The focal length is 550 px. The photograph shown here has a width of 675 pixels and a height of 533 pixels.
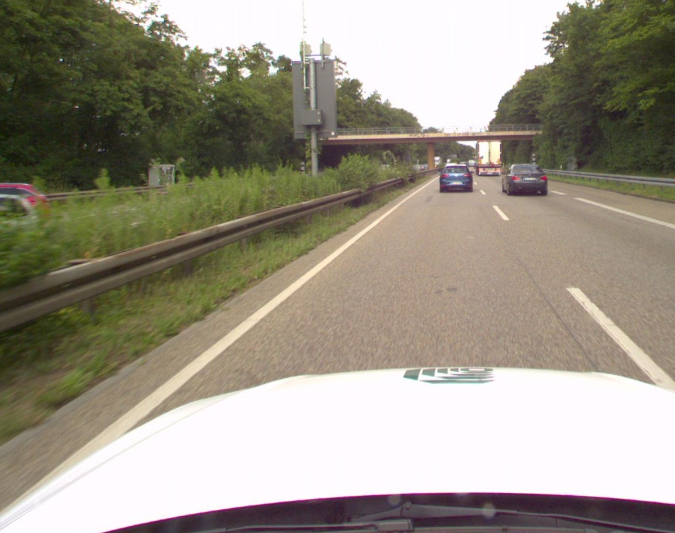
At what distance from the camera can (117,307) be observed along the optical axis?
6099 mm

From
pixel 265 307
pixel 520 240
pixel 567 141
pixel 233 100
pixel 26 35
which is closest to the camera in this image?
pixel 265 307

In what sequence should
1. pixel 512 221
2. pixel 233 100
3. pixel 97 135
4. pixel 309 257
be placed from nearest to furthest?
1. pixel 309 257
2. pixel 512 221
3. pixel 97 135
4. pixel 233 100

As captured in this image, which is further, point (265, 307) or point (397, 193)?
point (397, 193)

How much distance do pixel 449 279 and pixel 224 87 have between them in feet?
128

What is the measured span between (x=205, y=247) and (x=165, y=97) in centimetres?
2874

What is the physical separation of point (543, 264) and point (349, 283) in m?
2.92

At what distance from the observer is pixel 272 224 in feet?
32.3

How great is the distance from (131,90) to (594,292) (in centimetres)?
2882

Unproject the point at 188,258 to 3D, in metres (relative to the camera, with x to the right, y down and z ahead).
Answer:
(-1.65, -0.13, 6.83)

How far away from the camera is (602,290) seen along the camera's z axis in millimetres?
6137

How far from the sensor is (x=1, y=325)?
426cm

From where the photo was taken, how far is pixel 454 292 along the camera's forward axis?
21.4 feet

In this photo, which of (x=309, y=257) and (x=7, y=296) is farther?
(x=309, y=257)

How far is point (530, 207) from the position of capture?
1791 cm

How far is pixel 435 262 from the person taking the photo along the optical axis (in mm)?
8451

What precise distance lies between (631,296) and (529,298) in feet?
3.74

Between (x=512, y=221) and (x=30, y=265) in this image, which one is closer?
(x=30, y=265)

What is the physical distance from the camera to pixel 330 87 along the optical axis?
16410 mm

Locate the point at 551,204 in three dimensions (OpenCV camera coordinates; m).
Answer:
(7.65, -2.06, 18.46)

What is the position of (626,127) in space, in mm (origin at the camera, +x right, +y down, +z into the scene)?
(20028, -9203, 34108)

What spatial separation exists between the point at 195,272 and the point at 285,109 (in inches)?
1952

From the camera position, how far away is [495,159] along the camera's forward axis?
56.4 metres
